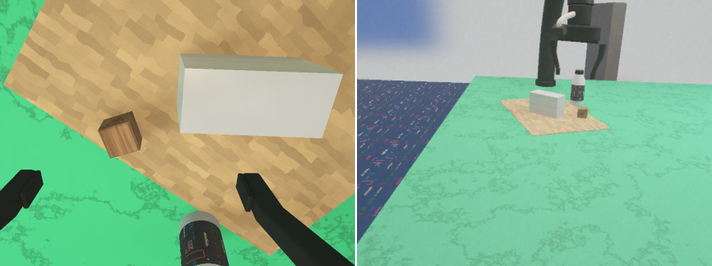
Operator: Depth to the cube seen at (120, 134), please.
Robot: 23.4 centimetres
Operator: Depth to the block seen at (254, 96), please.
Robot: 18.8 centimetres
Operator: Depth to the surface at (221, 4), please.
Robot: 22.3 centimetres
Operator: Depth to the surface at (12, 223), please.
Robot: 30.9 centimetres
Operator: Depth to the surface at (325, 28), please.
Robot: 23.5 centimetres
Operator: Depth to the surface at (130, 101), please.
Robot: 25.2 centimetres
Operator: Of the surface at (185, 47) and the surface at (241, 139), which lies nearer to the camera?
Robot: the surface at (185, 47)
